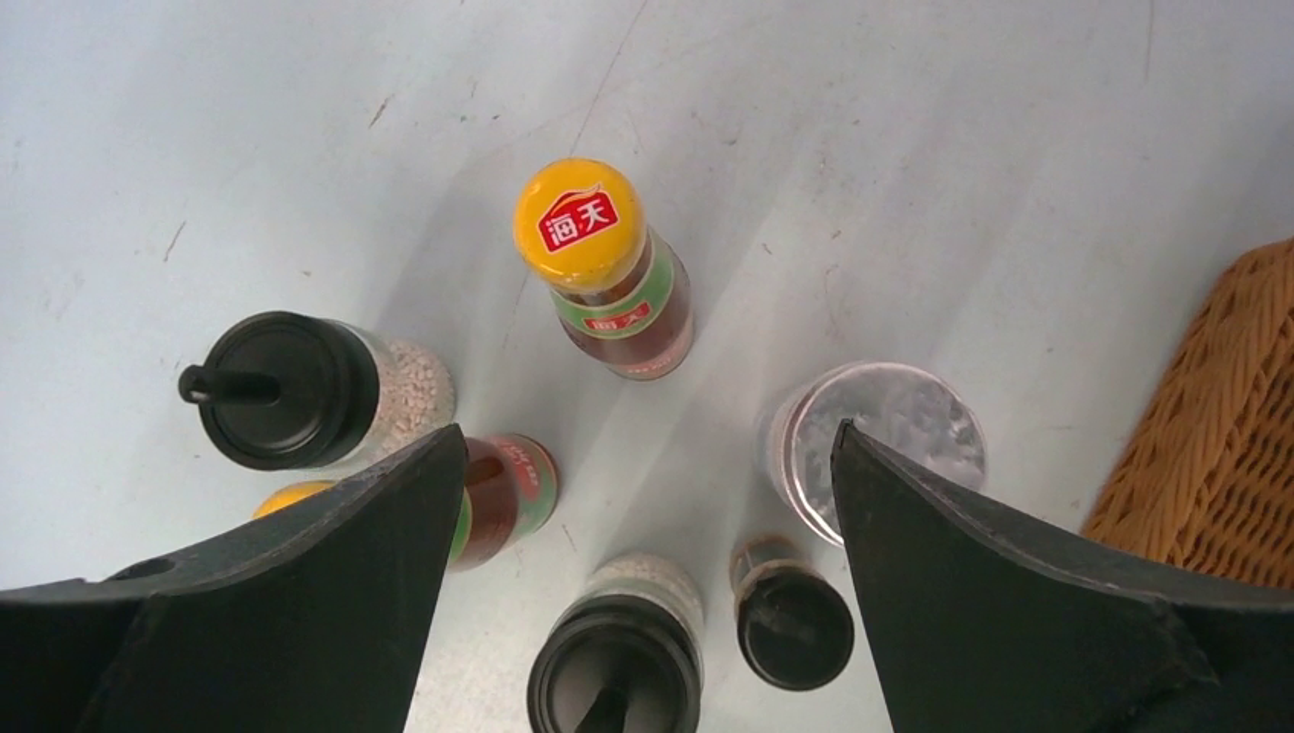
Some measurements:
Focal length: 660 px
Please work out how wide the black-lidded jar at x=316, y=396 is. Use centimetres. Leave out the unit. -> 5.7
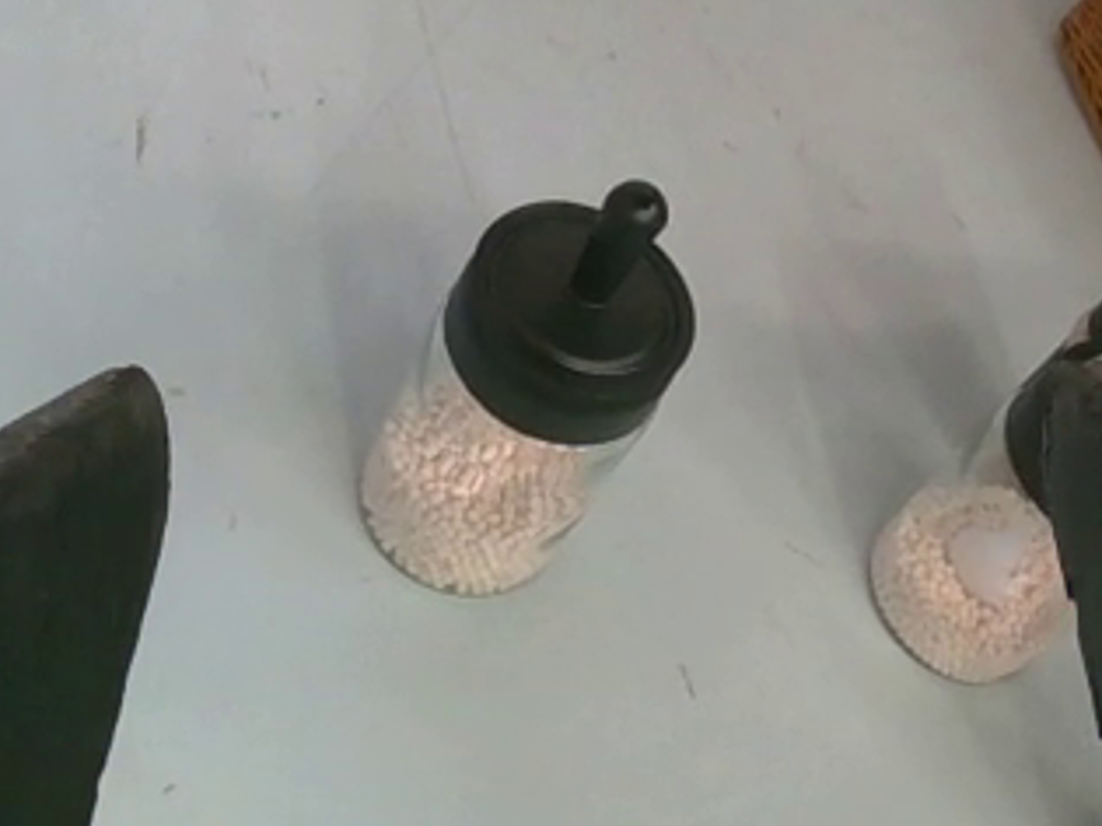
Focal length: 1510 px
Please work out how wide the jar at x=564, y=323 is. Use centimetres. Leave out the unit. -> 5.8
